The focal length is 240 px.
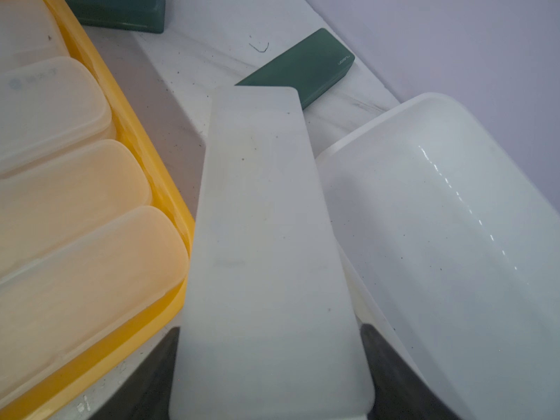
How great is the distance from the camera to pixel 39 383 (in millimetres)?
156

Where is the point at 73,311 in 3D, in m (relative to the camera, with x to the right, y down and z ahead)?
(-0.156, 0.071, 0.172)

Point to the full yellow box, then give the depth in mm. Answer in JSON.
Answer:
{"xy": [152, 171], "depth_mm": 194}

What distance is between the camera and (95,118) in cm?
19.6

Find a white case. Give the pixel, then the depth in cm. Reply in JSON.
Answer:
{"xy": [264, 236], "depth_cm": 10.8}

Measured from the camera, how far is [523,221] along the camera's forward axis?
28.9 cm

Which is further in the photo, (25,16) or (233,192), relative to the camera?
(25,16)

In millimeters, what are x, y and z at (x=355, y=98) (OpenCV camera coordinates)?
(112, -155, 355)

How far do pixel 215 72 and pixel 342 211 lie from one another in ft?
0.783

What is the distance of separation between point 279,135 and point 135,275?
0.156 metres

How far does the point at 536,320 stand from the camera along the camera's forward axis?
304 mm

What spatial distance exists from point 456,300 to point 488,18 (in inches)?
12.25

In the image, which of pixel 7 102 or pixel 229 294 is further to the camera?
pixel 7 102

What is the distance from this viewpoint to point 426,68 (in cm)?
35.5

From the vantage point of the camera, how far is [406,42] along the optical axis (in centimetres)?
35.6

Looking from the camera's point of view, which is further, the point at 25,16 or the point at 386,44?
the point at 386,44

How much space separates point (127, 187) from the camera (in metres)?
0.204

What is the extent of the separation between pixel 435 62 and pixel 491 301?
0.304m

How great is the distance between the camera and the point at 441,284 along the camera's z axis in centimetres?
29.1
